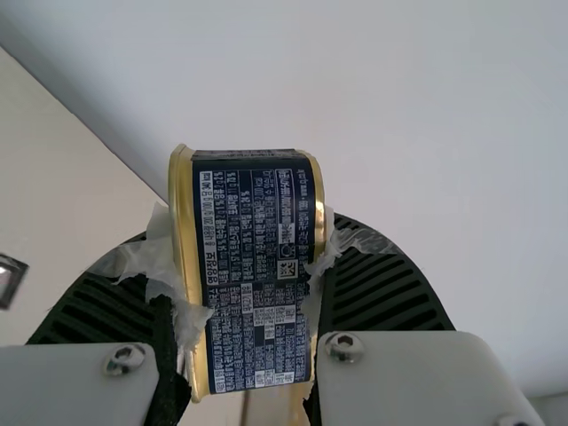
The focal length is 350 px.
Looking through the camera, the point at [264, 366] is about 115 millimetres away.
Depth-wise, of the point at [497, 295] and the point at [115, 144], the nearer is the point at [115, 144].
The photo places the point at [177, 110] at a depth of 519 millimetres.
